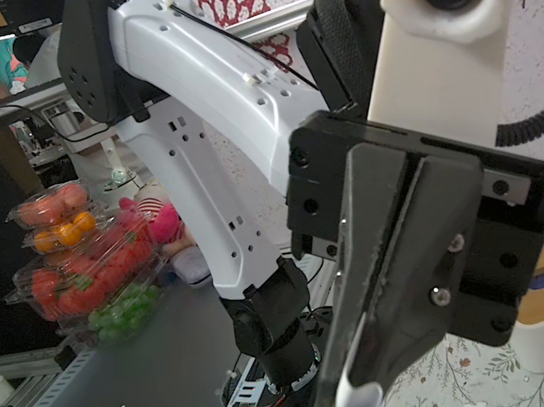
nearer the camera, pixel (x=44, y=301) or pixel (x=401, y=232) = pixel (x=401, y=232)
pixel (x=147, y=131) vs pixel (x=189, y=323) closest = pixel (x=147, y=131)
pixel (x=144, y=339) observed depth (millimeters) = 806
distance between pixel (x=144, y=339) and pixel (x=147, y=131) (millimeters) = 489
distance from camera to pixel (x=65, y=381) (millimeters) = 808
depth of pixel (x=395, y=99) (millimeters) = 152
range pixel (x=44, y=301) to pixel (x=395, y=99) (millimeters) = 789
